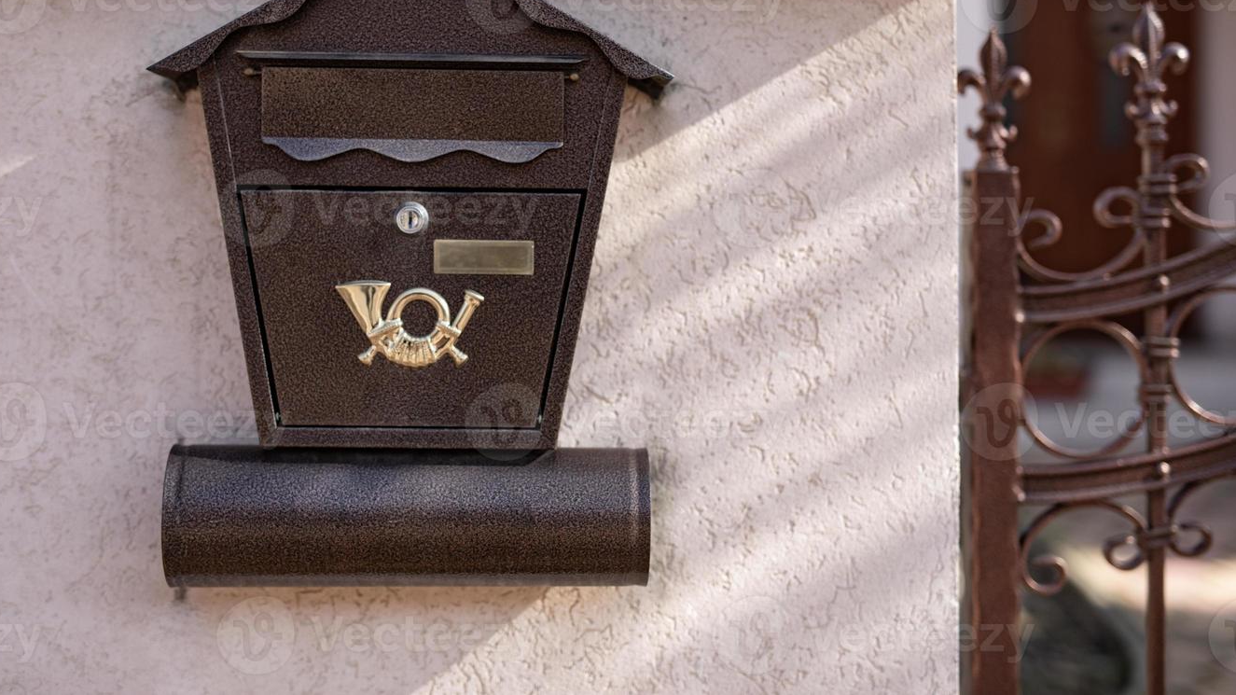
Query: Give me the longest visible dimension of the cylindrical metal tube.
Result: About 13.7 inches.
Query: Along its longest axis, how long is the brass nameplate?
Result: About 2.8 inches.
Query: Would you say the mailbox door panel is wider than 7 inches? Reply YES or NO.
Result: YES.
